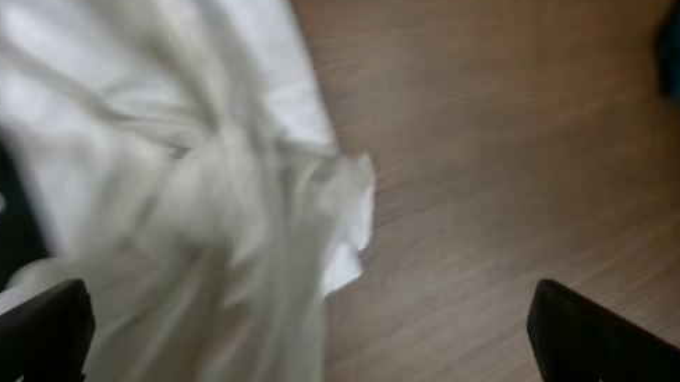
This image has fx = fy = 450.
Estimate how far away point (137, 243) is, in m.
0.180
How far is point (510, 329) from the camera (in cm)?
29.5
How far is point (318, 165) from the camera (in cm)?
22.0
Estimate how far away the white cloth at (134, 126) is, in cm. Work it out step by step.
Physical size ~ 12.4 cm
Endpoints: (25, 170), (307, 57)
Size in pixels = sqrt((307 - 25)**2 + (170 - 57)**2) = 304 px
Depth = focal length * physical size / size in pixels = 450 * 12.4 / 304 = 18.4 cm
